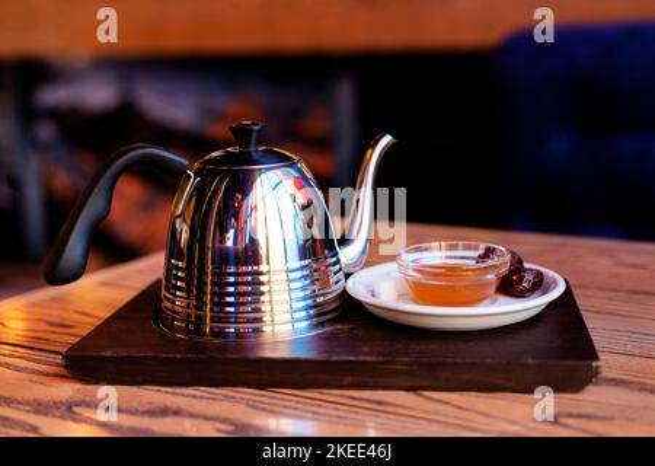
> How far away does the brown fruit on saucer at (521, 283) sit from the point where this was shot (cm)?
100.6 centimeters
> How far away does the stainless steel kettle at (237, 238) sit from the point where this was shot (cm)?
96.8 centimeters
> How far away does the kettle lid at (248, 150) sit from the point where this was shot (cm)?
100.0 centimeters
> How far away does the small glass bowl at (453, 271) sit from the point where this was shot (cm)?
97.2 centimeters
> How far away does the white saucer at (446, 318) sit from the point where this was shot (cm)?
93.9 centimeters
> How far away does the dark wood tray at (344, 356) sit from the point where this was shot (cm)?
91.4 centimeters
